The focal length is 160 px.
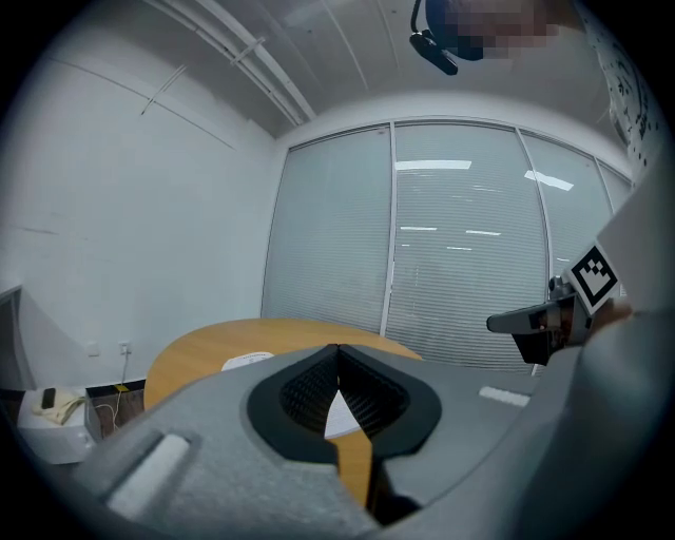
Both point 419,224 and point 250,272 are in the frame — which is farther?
point 250,272

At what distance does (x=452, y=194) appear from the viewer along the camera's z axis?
85.8 centimetres

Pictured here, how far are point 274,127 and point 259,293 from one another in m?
2.08

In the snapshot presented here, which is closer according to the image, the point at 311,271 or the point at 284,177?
the point at 311,271

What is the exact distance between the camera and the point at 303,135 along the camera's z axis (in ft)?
4.76

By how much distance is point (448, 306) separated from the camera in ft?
2.69

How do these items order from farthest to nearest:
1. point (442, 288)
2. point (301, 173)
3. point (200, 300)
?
point (301, 173) → point (200, 300) → point (442, 288)

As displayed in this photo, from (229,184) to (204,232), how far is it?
0.52 metres

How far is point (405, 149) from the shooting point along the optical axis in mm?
1007

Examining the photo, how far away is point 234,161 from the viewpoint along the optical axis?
121.8 centimetres

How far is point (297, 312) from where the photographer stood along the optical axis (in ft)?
4.03

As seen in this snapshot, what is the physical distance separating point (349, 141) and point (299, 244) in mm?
1045

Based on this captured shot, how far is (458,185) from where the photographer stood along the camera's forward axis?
2.773 ft

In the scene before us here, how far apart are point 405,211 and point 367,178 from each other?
15.90 inches

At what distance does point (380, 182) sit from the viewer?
42.15 inches

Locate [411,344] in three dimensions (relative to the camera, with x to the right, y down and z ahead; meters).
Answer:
(0.467, 0.464, 0.877)

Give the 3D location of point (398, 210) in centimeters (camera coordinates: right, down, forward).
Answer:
(41.7, -39.7, 99.7)
